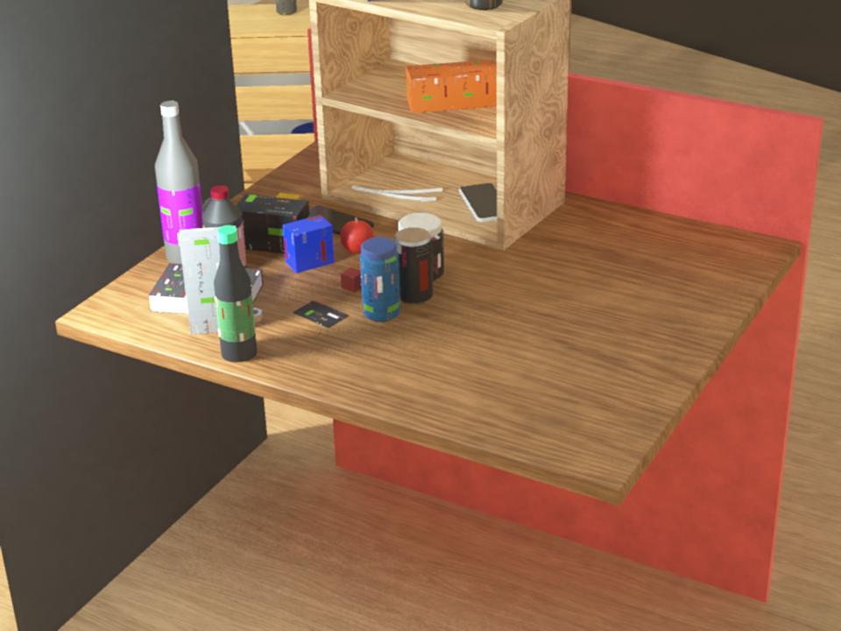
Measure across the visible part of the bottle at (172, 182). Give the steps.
Actual size ~ 7.3 cm
Edges: (157, 184), (198, 179)
Size in pixels = sqrt((198 - 157)**2 + (184 - 179)**2) = 41 px
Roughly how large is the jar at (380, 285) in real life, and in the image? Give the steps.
Actual size ~ 14.5 cm
Edges: (378, 237), (382, 321)
Size in pixels = sqrt((382 - 378)**2 + (321 - 237)**2) = 84 px
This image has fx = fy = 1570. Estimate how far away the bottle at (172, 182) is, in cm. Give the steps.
Distance from the camera = focal length * actual size / size in pixels = 1570 * 7.3 / 41 = 279.5 cm
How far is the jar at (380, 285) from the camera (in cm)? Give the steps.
Distance from the camera = focal length * actual size / size in pixels = 1570 * 14.5 / 84 = 271.0 cm
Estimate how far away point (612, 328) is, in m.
2.654
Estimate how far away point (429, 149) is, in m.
3.198
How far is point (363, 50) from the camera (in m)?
3.062
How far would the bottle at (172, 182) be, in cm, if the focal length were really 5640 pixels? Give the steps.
Distance from the camera = focal length * actual size / size in pixels = 5640 * 7.3 / 41 = 1004.2 cm
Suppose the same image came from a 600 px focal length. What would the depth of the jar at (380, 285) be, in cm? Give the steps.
Distance from the camera = focal length * actual size / size in pixels = 600 * 14.5 / 84 = 103.6 cm
